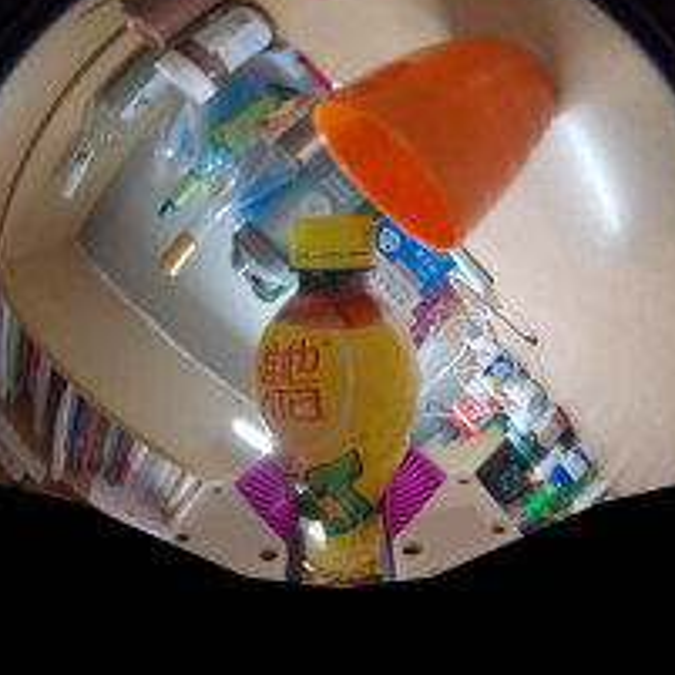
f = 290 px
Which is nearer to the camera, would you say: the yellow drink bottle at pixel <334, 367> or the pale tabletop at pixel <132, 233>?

Looks like the yellow drink bottle.

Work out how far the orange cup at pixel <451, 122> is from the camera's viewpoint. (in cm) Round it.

6 centimetres from the camera.

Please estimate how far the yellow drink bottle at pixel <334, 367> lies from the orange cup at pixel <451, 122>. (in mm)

Around 81 millimetres.

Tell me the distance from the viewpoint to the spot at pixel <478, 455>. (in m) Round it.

0.63 metres, roughly.

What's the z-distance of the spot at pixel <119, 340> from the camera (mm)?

Estimated at 416 millimetres.

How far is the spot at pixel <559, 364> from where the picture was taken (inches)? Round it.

Somewhere near 12 inches.

